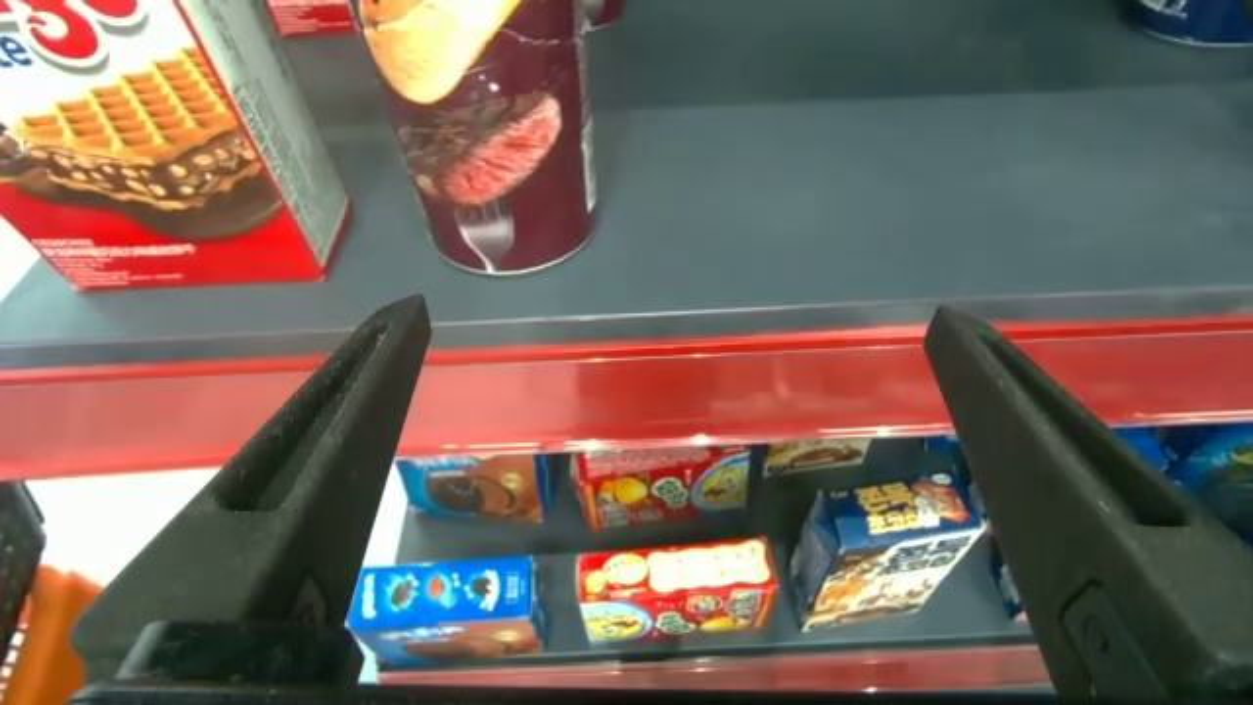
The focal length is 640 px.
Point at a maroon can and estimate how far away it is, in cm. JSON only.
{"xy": [476, 57], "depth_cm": 16.8}
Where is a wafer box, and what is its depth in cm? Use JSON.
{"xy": [171, 187], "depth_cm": 19.4}
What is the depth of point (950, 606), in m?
0.50
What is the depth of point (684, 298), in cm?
21.2
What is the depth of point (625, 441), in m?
0.22
